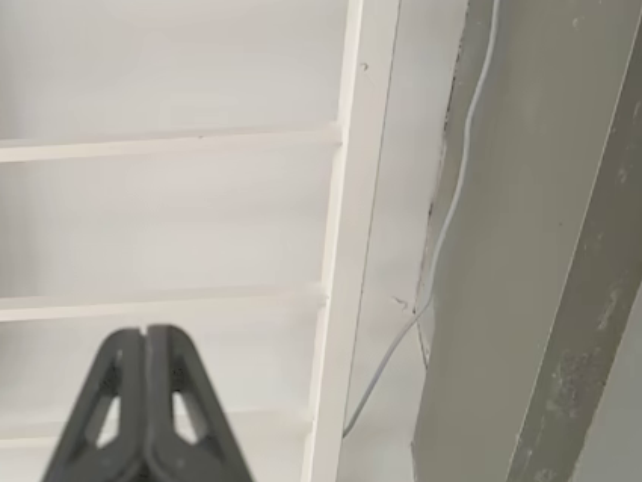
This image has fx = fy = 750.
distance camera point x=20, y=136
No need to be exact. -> 96 cm
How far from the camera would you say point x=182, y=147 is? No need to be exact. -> 75 cm
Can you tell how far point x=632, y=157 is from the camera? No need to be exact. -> 73 cm
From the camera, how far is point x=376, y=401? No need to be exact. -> 117 cm
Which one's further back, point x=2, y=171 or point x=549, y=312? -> point x=2, y=171
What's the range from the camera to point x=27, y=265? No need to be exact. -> 105 cm
